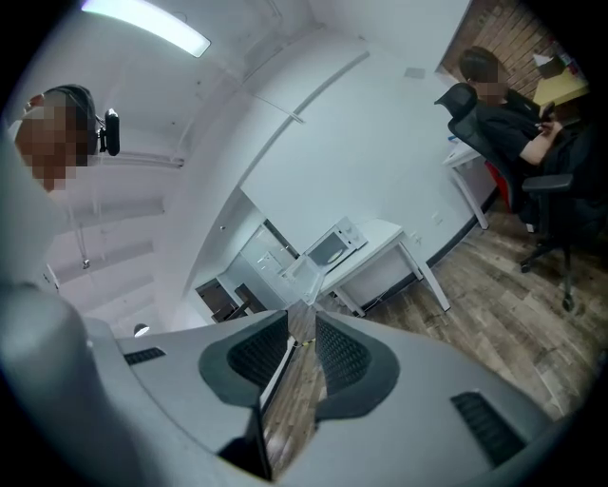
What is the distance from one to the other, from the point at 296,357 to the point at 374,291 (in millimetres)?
1484

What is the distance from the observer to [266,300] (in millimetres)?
4807

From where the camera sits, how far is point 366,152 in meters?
1.214

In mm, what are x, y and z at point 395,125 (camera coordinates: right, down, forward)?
(925, -1166, 1046)

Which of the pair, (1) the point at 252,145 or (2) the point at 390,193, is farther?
(1) the point at 252,145

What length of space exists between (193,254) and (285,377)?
2.502 m

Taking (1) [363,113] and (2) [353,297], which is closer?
(1) [363,113]

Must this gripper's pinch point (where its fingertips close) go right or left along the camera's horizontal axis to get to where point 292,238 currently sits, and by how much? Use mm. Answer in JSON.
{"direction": "left", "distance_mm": 112}

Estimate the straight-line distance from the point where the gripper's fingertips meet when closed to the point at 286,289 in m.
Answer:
4.620

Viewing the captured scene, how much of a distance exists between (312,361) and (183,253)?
2.925m

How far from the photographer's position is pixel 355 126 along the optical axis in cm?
117.0

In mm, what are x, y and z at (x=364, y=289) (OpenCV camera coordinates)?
(716, 543, 1551)

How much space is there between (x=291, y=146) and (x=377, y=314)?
6.892 feet

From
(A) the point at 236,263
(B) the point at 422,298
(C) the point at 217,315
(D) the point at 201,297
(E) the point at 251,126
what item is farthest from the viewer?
(A) the point at 236,263

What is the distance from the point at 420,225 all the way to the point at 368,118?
1.209 metres

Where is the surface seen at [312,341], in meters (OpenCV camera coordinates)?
(0.148, 1.502, 1.934)

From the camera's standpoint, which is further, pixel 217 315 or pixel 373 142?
pixel 217 315

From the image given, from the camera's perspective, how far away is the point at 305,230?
160.3 cm

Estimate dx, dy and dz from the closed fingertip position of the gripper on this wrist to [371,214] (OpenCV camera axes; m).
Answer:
(0.704, -0.335, 1.245)

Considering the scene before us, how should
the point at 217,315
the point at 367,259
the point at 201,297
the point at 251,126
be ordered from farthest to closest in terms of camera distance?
the point at 201,297 > the point at 217,315 > the point at 251,126 > the point at 367,259

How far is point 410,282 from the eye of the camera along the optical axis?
136.7 cm

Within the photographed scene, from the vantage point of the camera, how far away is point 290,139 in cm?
139.1

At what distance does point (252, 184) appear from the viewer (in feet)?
5.449

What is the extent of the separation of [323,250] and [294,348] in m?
1.911

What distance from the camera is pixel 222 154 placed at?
1633mm

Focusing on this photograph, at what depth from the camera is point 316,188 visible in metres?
1.451

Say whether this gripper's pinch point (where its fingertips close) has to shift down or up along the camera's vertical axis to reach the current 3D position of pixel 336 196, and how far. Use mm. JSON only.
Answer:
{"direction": "up", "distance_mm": 524}
